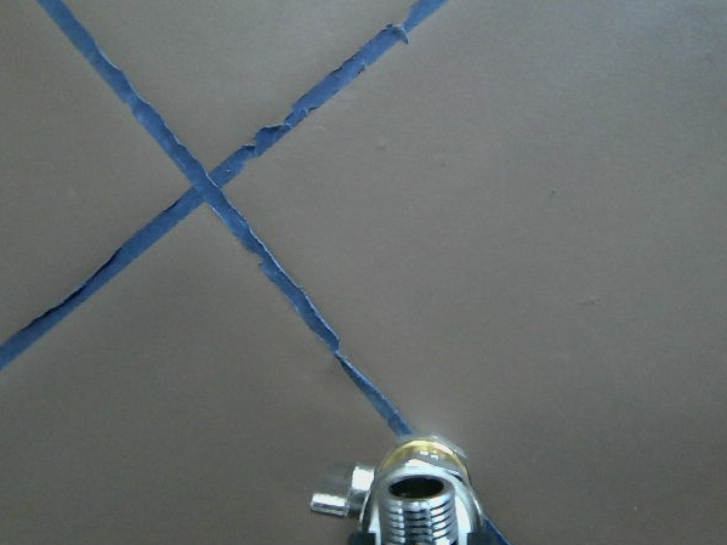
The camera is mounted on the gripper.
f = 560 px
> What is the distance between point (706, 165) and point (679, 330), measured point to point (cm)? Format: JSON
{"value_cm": 8.3}
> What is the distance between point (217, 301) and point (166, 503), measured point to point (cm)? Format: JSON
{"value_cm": 10.0}
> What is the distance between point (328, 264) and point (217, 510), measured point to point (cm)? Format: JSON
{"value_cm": 13.0}
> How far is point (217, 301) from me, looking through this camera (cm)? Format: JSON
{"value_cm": 28.1}
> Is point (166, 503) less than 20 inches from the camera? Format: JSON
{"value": true}
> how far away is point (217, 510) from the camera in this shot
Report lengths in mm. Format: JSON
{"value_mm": 273}
